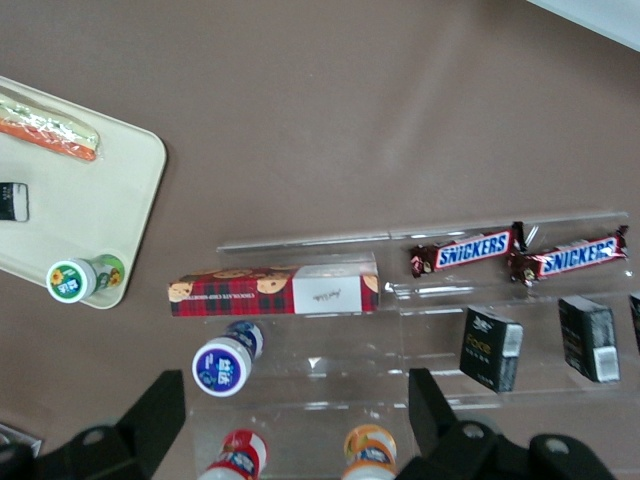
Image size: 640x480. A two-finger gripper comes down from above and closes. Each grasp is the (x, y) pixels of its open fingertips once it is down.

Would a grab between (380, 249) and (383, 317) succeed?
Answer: No

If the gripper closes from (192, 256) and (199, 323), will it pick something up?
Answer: No

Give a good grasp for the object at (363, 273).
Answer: [[274, 266], [279, 317]]

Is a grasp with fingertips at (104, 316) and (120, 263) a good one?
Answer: No

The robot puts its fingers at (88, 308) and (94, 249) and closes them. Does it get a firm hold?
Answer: Yes

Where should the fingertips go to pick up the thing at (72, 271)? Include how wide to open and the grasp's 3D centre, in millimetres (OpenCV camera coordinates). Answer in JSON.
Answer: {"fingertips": [[76, 303], [93, 252]], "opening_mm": 75, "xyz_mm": [-317, 50, 506]}

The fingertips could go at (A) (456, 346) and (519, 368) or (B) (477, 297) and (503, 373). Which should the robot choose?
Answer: A

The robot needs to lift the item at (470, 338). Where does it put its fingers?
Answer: [[452, 338], [526, 362]]

